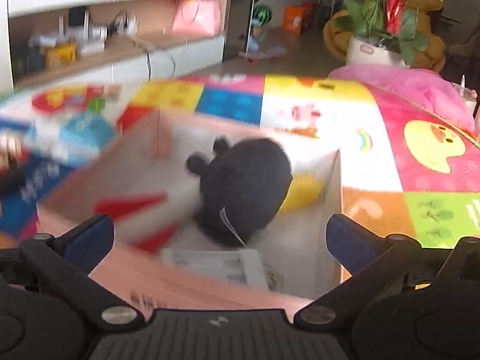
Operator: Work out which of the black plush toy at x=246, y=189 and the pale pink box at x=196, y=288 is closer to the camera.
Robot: The pale pink box.
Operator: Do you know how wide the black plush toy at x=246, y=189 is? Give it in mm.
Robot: 79 millimeters.
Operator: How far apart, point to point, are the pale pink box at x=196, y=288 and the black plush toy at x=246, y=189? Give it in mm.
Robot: 110 millimeters.
